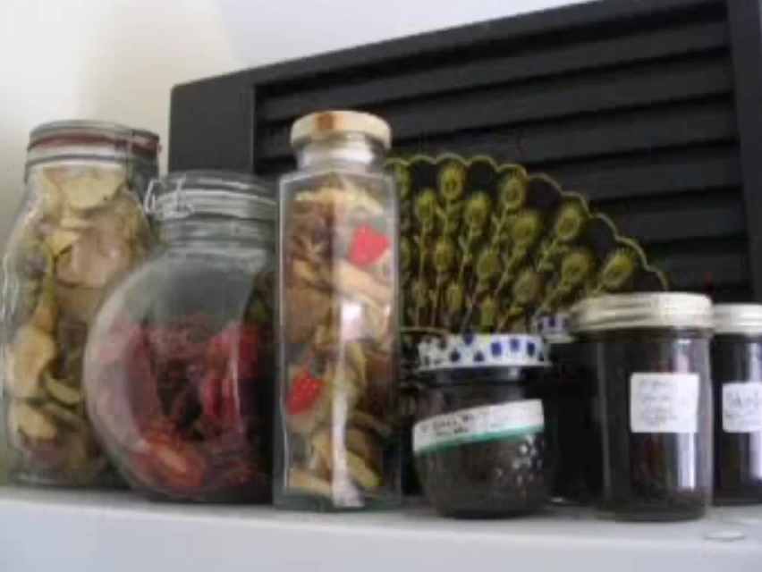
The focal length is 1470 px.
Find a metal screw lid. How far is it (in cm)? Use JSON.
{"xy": [642, 312], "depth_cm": 72.5}
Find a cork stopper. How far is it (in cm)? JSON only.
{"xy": [340, 126], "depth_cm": 81.5}
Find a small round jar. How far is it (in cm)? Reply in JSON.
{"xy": [191, 346], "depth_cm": 82.6}
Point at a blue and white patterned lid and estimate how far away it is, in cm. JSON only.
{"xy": [482, 351], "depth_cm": 73.0}
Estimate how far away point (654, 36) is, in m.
0.891
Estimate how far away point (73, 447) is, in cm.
91.5
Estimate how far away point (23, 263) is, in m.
0.938
